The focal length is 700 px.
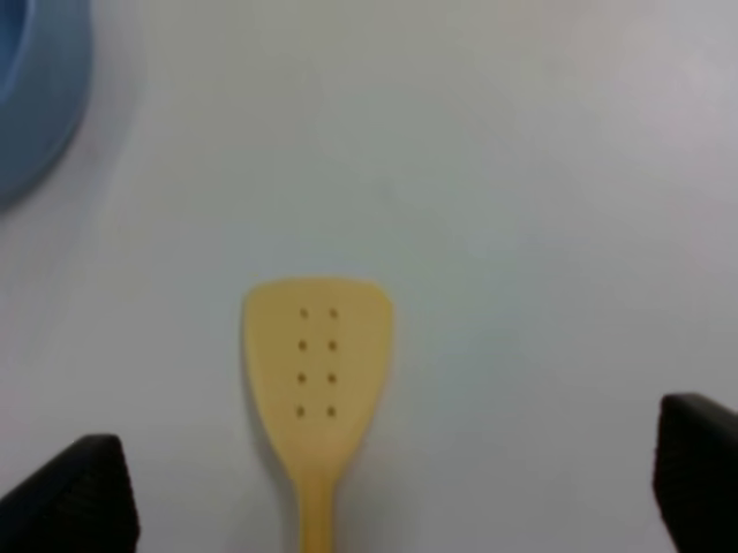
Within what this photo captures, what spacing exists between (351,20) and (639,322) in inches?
5.32

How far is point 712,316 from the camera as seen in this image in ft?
0.727

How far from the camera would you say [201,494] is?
231 mm

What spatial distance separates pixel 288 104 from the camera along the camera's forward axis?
234 millimetres

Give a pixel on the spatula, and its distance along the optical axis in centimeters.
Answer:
(317, 369), 21.8 centimeters

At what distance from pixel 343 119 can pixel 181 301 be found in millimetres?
81

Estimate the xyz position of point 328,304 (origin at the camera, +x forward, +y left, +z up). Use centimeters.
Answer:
(22.2, 1.3, -1.0)

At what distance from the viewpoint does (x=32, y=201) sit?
24.1 centimetres

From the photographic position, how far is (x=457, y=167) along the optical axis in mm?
229

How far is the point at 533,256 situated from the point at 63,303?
157 millimetres

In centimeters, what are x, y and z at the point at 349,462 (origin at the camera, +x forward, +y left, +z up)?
(22.7, 0.6, -6.1)

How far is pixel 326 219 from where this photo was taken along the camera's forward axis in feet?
0.760

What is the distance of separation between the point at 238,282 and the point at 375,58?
0.286 feet

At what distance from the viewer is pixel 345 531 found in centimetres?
22.7

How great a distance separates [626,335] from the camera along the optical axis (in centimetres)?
22.2
